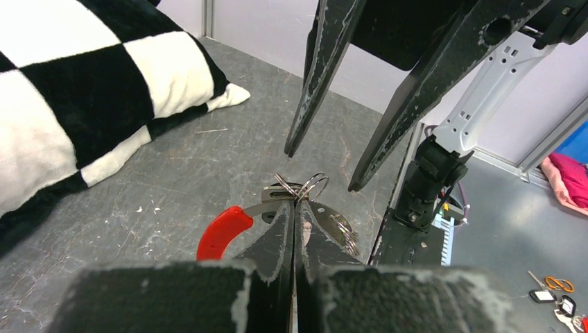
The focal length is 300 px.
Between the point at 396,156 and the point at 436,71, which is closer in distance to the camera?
the point at 436,71

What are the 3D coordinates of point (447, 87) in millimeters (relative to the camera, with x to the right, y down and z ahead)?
(59, -32, 117)

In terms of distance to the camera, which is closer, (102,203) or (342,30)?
(342,30)

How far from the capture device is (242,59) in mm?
893

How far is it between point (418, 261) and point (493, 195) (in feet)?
1.039

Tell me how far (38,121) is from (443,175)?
60.3cm

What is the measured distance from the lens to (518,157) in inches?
31.22

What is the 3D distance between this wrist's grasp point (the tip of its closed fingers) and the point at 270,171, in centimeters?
43.9

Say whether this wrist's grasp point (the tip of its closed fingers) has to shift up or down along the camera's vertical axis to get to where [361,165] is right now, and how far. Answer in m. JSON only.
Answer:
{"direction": "up", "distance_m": 0.020}

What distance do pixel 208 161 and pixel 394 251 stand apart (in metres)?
0.372

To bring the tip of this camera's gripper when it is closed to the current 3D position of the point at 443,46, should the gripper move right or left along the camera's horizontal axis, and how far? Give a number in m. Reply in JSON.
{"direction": "right", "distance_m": 0.057}

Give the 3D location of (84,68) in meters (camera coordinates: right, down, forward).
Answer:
(-0.306, -0.141, 0.423)

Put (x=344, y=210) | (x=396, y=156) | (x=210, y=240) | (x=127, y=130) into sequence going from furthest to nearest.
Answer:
(x=396, y=156) > (x=344, y=210) > (x=127, y=130) > (x=210, y=240)

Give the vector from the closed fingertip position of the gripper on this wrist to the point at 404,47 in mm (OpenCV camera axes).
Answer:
(57, -81, 6)

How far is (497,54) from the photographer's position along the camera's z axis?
1.346 ft

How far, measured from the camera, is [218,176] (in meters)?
0.546

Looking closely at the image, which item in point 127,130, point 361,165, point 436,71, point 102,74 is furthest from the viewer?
point 127,130

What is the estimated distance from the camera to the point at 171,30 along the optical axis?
1.841 ft

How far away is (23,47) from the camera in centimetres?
38.0

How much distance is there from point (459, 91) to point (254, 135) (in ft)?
1.776

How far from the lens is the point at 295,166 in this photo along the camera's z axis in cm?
61.0

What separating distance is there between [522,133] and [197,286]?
0.936m

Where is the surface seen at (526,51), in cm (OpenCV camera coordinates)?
(29.6, -15.0, 38.5)

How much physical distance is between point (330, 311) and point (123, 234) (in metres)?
0.477

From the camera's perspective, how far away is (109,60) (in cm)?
45.5

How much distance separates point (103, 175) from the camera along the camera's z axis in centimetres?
47.6

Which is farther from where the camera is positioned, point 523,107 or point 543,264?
point 523,107
